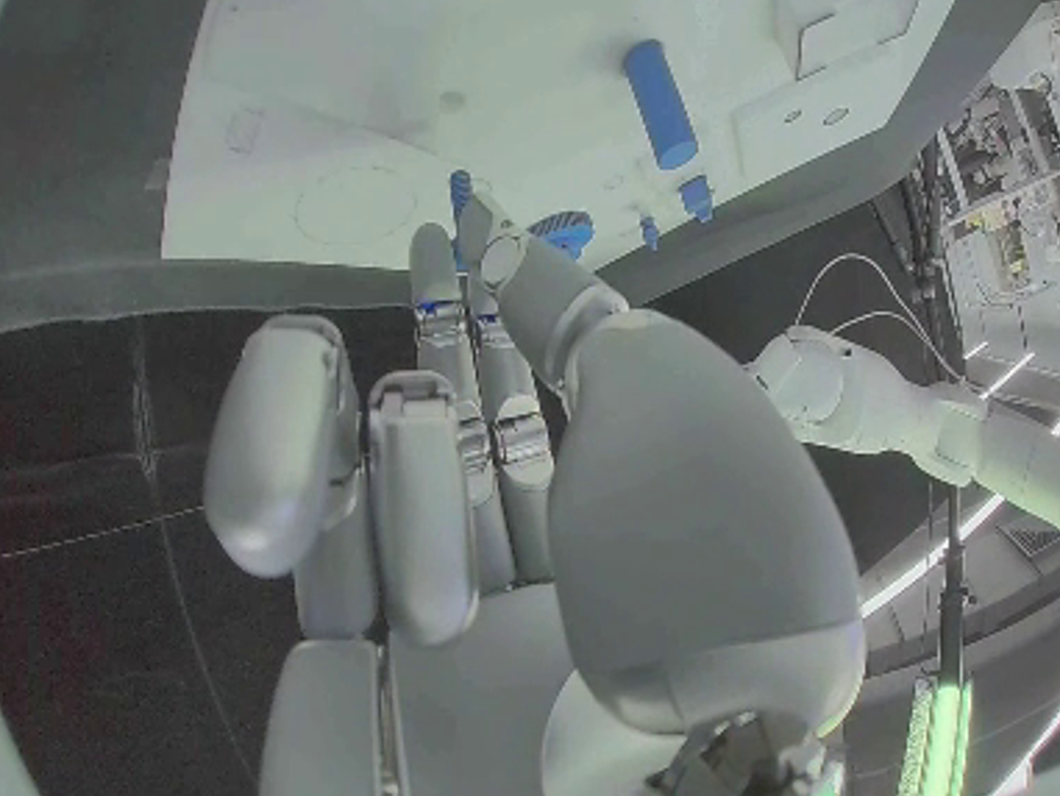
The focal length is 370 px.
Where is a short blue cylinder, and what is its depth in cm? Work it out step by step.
Pixel: (666, 123)
Edges: (638, 43), (681, 163)
Size in pixels = √((681 - 638)² + (163 - 43)²) = 127 px
Real size ≈ 4.5 cm
Distance = focal length × real size / size in pixels = 370 × 4.5 / 127 = 13.1 cm
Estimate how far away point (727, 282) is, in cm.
73.9
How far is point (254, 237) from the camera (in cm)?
14.4
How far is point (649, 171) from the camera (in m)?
0.241
